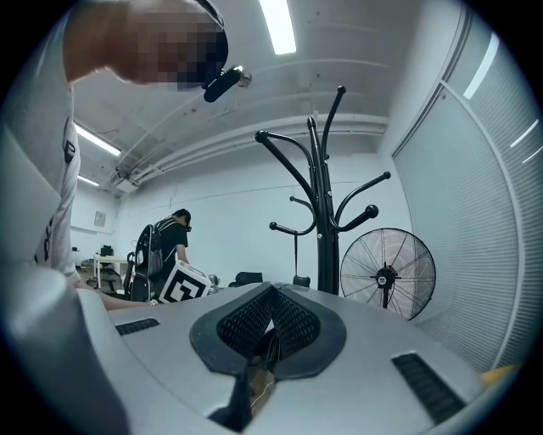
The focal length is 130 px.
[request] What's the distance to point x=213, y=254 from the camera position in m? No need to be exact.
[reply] ~1.7 meters
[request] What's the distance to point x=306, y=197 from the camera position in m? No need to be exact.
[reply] ~1.6 meters
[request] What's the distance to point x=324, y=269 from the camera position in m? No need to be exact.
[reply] ~0.3 meters
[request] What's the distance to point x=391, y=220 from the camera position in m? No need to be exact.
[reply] ~1.3 meters
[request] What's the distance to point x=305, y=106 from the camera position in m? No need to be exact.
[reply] ~1.7 meters
